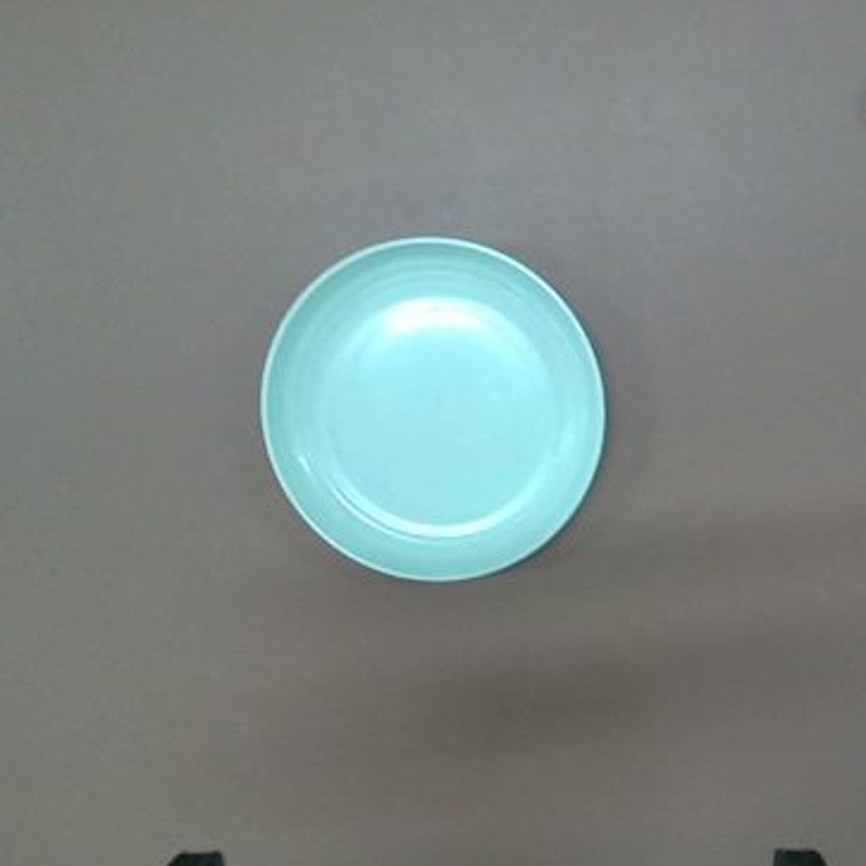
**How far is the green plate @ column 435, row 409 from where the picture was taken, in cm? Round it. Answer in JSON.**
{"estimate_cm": 55}

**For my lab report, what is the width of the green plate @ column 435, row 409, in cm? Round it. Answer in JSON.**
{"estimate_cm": 20}

